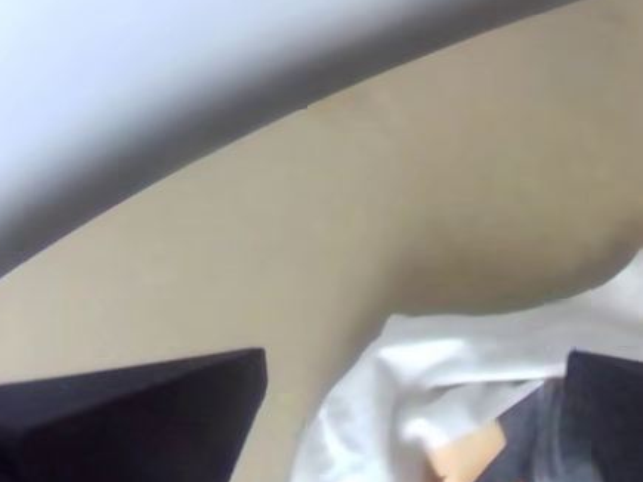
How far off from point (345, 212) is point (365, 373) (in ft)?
0.427

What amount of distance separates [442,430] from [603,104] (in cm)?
30.8

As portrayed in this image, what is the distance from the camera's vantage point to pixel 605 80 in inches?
15.22

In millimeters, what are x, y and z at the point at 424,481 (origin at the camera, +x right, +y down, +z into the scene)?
(49, 124, 238)

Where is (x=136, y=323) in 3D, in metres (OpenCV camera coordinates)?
(-0.131, 0.056, 0.339)

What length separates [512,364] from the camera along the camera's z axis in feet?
0.812

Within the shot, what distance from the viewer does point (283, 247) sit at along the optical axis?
1.146 feet

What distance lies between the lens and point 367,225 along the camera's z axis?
349mm

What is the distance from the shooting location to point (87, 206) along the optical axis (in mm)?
612

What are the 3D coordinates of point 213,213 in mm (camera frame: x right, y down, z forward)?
(-80, -20, 372)

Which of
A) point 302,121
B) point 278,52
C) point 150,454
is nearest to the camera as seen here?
point 150,454

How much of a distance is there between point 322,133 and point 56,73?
298 mm

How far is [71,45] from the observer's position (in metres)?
0.441

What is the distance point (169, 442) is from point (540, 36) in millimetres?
473

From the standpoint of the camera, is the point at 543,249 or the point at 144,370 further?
the point at 543,249

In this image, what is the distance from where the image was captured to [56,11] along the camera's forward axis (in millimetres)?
405

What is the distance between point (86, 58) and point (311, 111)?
25.5 centimetres

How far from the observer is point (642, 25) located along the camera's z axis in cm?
41.9

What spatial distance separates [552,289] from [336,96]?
0.231 m

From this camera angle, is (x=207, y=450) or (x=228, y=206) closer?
(x=207, y=450)

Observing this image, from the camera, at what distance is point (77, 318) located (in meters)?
0.347

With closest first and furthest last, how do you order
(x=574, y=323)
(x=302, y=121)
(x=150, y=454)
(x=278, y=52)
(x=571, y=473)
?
(x=150, y=454)
(x=571, y=473)
(x=574, y=323)
(x=302, y=121)
(x=278, y=52)

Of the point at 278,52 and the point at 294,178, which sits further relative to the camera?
the point at 278,52
